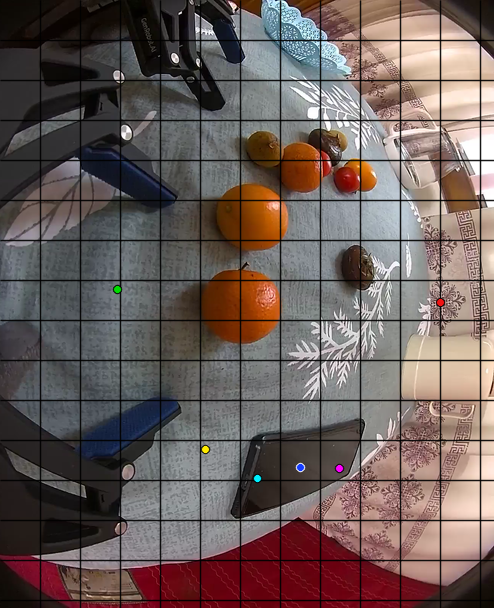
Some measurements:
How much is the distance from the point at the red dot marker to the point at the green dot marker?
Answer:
0.692 meters.
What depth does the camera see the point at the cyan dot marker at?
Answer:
0.129 meters.
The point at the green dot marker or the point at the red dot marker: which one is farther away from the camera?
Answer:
The point at the red dot marker.
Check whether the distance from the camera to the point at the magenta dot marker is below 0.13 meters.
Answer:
Nope.
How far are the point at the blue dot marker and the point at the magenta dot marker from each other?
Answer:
0.080 meters.
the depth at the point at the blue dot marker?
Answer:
0.153 meters.
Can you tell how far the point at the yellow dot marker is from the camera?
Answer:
0.115 meters.
